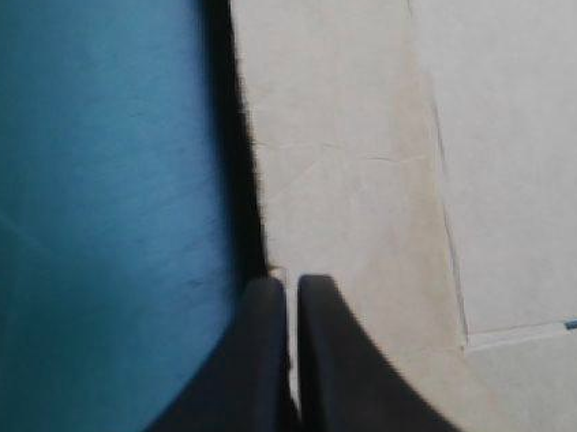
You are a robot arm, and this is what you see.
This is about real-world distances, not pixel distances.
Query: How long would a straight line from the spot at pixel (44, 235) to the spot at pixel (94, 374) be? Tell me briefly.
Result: Straight line: 0.056 m.
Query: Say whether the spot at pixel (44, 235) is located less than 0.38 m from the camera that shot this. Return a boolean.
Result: True
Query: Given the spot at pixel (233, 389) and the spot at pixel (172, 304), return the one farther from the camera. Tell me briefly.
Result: the spot at pixel (172, 304)
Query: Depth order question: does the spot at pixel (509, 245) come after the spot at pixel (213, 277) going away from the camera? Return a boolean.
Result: True
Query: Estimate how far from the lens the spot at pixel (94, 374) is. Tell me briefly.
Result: 0.261 m from the camera.
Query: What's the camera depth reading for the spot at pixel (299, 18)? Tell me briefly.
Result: It's 0.299 m away.
